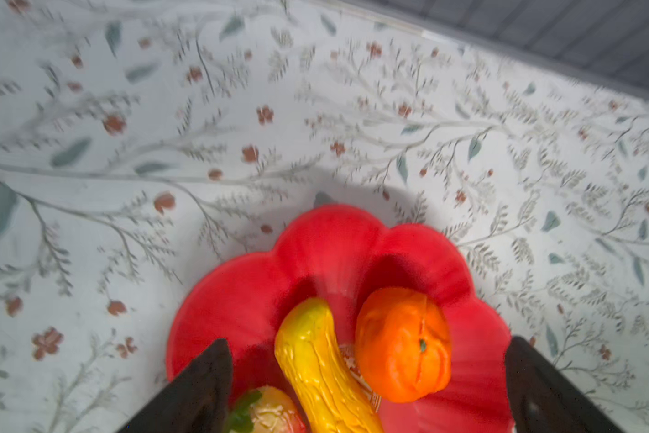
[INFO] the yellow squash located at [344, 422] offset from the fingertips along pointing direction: 5.0 cm
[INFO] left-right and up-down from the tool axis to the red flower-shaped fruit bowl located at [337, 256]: left 2.1 cm, down 7.2 cm
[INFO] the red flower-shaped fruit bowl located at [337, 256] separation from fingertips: 15.0 cm
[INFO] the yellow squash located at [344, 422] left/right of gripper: left
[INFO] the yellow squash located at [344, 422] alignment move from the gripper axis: left 1.3 cm, down 13.2 cm
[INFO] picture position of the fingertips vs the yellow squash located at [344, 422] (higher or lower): higher
